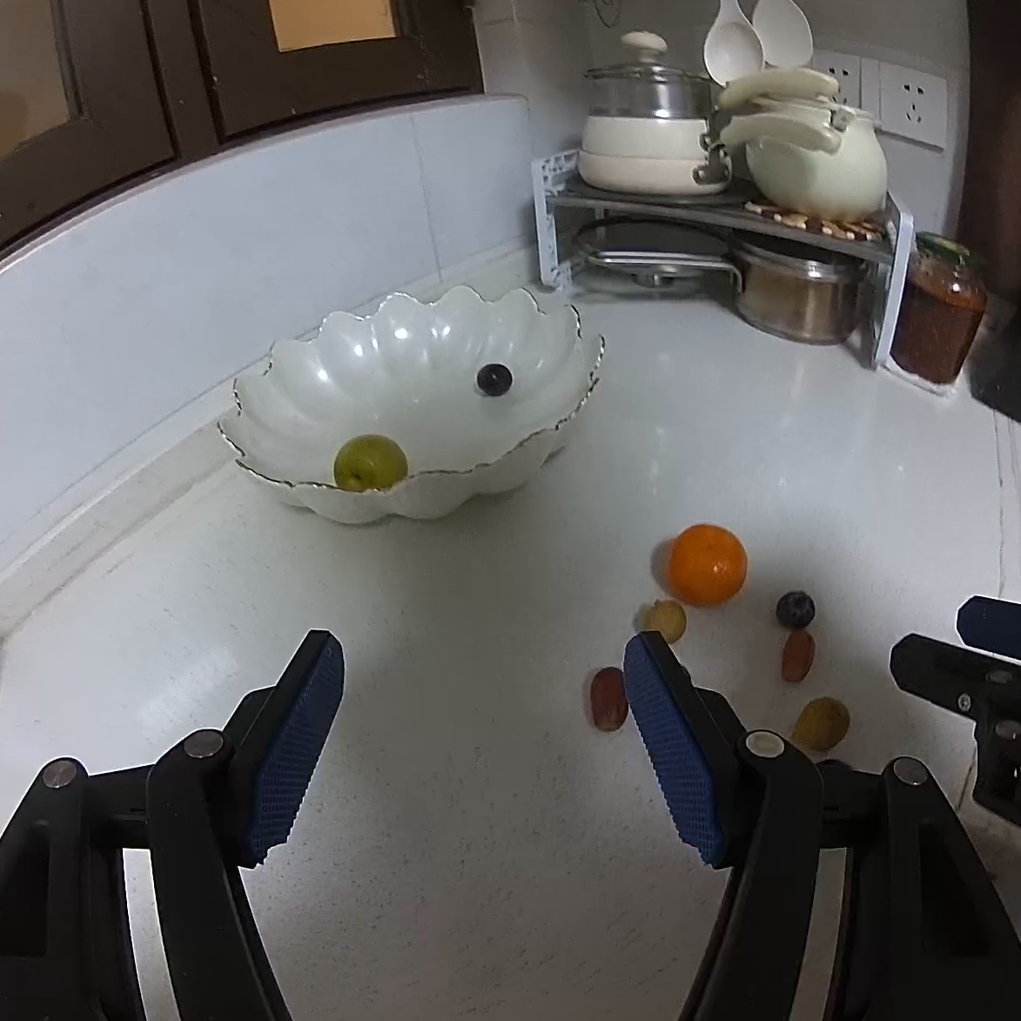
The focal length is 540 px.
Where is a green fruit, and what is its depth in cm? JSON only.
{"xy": [369, 462], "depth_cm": 32.9}
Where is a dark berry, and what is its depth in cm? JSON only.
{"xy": [493, 379], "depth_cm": 42.4}
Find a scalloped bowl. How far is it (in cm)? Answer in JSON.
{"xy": [533, 454], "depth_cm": 30.4}
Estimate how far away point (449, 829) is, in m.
0.207
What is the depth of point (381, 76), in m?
0.443
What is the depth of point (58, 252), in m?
0.267
